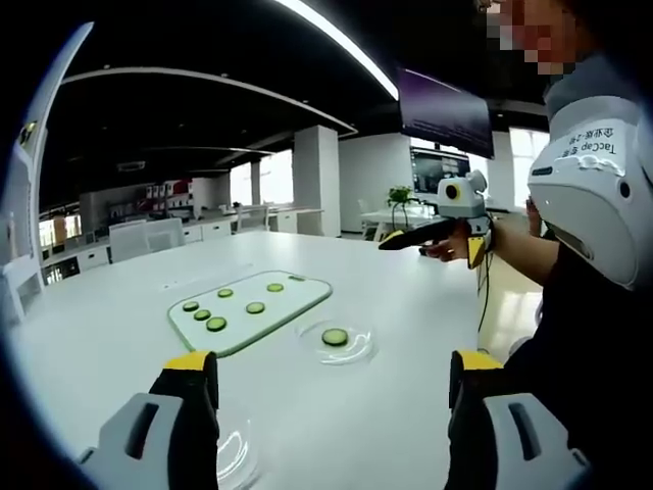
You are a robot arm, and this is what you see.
<question>How far back from the lens is the surface at (342, 195)?</question>
<answer>547.2 centimetres</answer>
<question>Compute the depth of the surface at (192, 174) in camera coordinates.</question>
<answer>504.6 centimetres</answer>
<question>How far is the surface at (167, 254) from where the picture was taken?</question>
<answer>75.2 centimetres</answer>
<question>Give me the range from the camera to the surface at (249, 276).</question>
<answer>48.9 centimetres</answer>
<question>Give the depth of the surface at (234, 326) relative to the camera.</question>
<answer>27.5 centimetres</answer>
<question>In terms of depth, which comes first from the camera: the surface at (408, 312) or the surface at (353, 208)?</question>
<answer>The surface at (408, 312)</answer>
